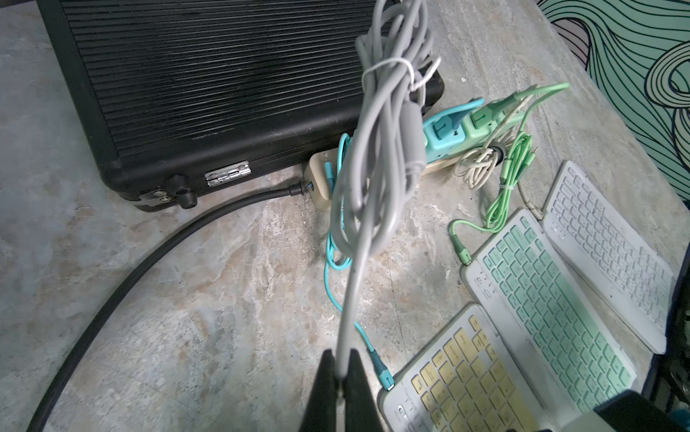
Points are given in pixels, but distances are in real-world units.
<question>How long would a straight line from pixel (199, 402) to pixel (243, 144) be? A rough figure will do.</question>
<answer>About 18 cm.</answer>
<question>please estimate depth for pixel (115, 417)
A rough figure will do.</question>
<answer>About 16 cm.</answer>
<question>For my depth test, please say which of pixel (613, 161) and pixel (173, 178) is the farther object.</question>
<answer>Pixel (613, 161).</answer>
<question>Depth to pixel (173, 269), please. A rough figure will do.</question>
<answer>About 19 cm.</answer>
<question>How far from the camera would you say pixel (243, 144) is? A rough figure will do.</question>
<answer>About 17 cm.</answer>
